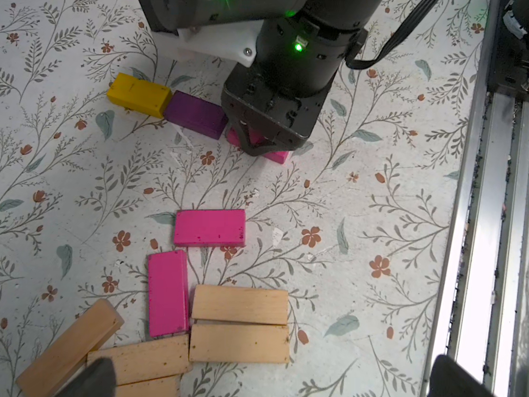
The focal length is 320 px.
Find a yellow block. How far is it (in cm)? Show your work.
Location: (144, 96)
Edge pixels: (111, 86), (167, 104)
Size in pixels = sqrt((167 - 111)**2 + (104 - 86)**2) = 59 px
Real size ~ 6.2 cm
Depth = focal length * real size / size in pixels = 320 * 6.2 / 59 = 33.6 cm
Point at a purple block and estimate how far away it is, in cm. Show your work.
Location: (192, 112)
Edge pixels: (169, 103), (225, 125)
Size in pixels = sqrt((225 - 169)**2 + (125 - 103)**2) = 60 px
Real size ~ 6.1 cm
Depth = focal length * real size / size in pixels = 320 * 6.1 / 60 = 32.5 cm
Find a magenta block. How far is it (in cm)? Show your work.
Location: (201, 226)
Edge pixels: (175, 228), (245, 228)
Size in pixels = 245 - 175 = 70 px
Real size ~ 6.0 cm
Depth = focal length * real size / size in pixels = 320 * 6.0 / 70 = 27.4 cm
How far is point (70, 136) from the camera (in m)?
0.319
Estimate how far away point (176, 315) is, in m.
0.248
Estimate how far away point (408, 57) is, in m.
0.356
